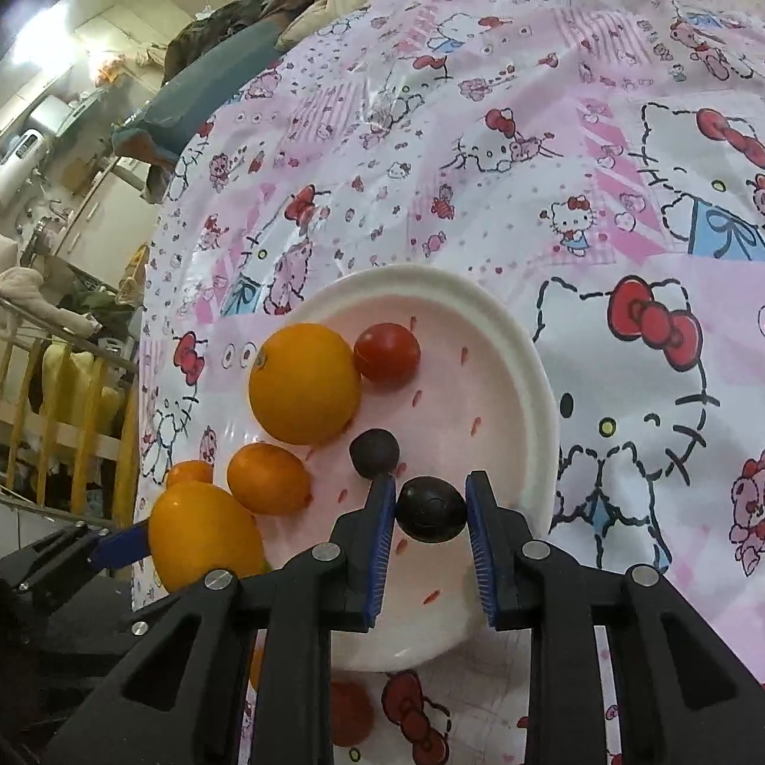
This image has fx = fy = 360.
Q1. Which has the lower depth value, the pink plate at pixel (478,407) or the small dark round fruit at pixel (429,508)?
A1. small dark round fruit

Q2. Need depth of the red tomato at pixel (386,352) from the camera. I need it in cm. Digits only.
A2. 16.9

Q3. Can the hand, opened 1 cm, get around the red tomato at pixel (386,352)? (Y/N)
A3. N

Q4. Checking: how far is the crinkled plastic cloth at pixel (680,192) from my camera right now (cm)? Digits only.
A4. 13.4

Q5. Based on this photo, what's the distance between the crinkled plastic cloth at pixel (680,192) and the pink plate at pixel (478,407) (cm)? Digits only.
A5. 15.8

